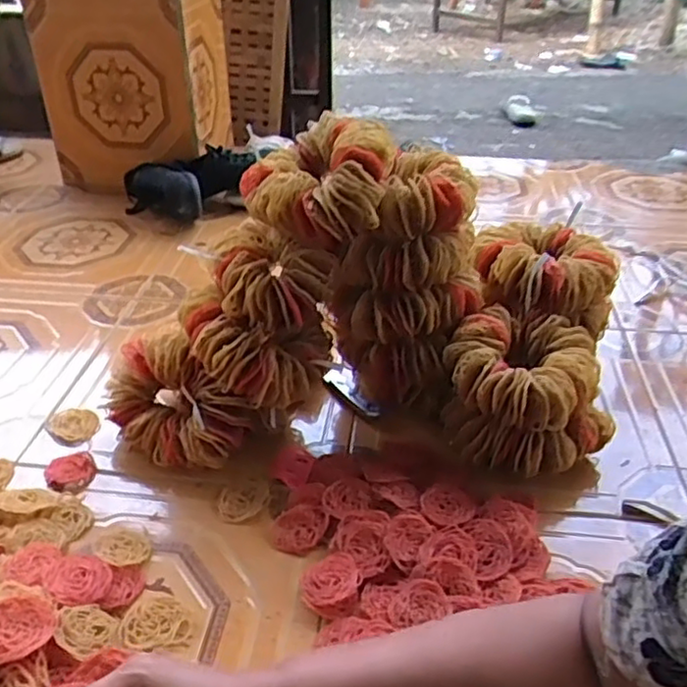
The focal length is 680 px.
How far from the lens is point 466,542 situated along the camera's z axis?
684 millimetres

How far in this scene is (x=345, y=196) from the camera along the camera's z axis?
2.385 feet

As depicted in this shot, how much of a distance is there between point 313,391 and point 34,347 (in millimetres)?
496

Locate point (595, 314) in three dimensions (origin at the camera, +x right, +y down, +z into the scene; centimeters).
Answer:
(32.2, -3.7, 87.1)

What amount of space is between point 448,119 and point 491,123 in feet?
0.535

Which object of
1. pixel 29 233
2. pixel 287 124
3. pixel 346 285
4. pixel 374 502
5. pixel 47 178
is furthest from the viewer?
pixel 287 124

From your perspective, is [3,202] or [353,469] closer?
[353,469]

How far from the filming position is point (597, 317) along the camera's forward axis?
0.880 meters

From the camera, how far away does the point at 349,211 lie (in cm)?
73.3

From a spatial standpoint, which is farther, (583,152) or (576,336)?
(583,152)

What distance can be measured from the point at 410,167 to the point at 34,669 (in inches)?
25.30

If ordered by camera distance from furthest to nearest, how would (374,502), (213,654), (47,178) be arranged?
(47,178) → (374,502) → (213,654)

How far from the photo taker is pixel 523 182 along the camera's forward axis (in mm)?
1621

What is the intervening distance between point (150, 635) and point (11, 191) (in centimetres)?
125.6

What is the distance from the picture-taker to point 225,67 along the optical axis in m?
1.708

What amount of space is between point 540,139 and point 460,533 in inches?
73.97

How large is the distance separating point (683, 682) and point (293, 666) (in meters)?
0.222

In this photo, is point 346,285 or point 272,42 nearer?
point 346,285

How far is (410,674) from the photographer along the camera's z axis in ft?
1.376

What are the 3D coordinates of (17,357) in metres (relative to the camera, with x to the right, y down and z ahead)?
(-0.484, 0.021, 1.009)

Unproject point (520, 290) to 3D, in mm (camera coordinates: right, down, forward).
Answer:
(222, -67, 850)

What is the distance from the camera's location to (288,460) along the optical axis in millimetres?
811

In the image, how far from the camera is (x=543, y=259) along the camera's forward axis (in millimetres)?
821
